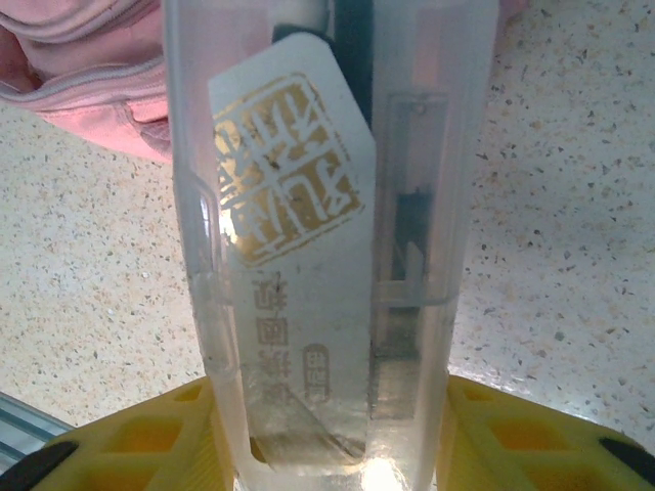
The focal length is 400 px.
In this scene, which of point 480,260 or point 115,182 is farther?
point 115,182

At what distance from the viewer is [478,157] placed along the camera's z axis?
6.52 inches

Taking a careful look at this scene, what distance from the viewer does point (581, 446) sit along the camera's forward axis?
61mm

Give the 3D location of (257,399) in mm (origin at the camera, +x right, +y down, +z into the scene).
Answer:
(-14, 30, 79)

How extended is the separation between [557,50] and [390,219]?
0.426ft

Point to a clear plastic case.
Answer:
[328,256]

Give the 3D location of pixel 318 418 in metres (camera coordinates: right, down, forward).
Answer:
(-0.002, 0.034, 0.081)

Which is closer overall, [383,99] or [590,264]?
[383,99]

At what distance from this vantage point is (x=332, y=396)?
7.9cm

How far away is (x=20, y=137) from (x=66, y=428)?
0.206 meters

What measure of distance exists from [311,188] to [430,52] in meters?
0.030

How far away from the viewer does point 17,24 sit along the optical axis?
16.4 centimetres

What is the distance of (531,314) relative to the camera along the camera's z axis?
0.166m

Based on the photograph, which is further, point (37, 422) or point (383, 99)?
point (37, 422)

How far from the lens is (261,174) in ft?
0.219

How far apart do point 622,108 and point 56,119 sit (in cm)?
22.1

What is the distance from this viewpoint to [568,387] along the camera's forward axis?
0.542 ft

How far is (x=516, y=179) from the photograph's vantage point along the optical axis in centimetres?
16.2
